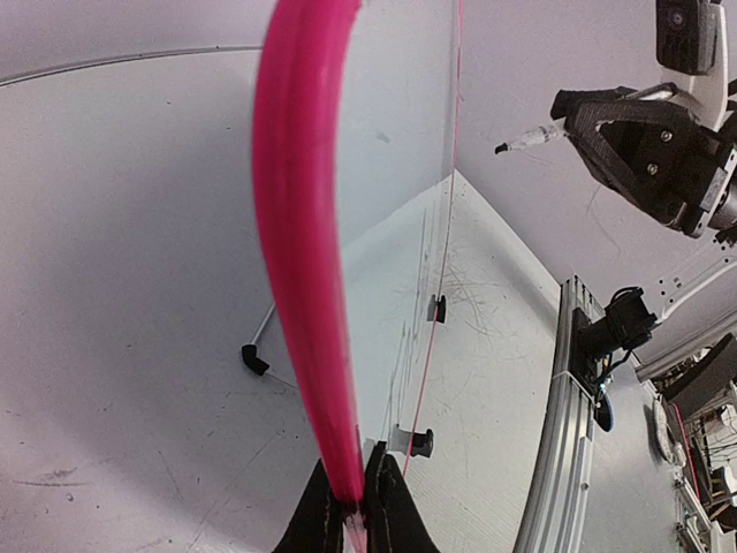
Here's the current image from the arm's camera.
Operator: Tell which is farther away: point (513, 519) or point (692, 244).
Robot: point (692, 244)
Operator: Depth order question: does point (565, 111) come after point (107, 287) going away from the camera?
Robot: No.
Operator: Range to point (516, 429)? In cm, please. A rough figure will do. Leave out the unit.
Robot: 41
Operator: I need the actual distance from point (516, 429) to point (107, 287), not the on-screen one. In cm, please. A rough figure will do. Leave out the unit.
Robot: 44
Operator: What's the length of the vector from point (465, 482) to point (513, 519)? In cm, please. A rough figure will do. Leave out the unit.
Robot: 8
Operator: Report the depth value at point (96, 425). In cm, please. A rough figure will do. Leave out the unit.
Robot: 19
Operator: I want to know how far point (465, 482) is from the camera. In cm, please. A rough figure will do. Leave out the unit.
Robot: 32
